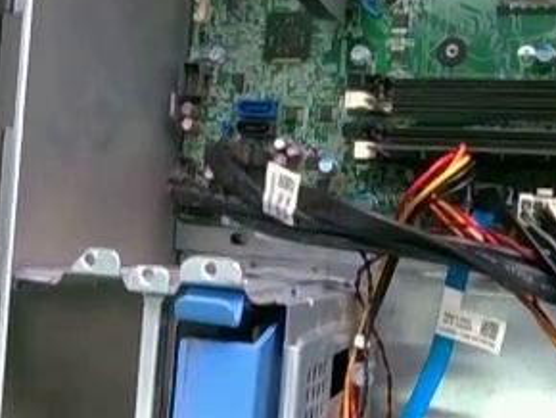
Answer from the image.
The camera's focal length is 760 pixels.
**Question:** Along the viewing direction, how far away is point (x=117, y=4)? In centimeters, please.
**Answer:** Looks like 29.6 cm.

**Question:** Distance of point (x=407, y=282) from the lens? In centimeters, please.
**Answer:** I'd estimate 33.5 cm.

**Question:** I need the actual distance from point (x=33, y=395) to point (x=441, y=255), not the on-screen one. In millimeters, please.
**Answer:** Close to 145 mm.

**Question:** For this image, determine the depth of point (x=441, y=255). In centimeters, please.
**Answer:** It's roughly 25.5 cm from the lens.

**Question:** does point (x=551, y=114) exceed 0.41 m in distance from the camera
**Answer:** no

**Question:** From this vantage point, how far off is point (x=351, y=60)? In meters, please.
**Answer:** I'd estimate 0.332 m.

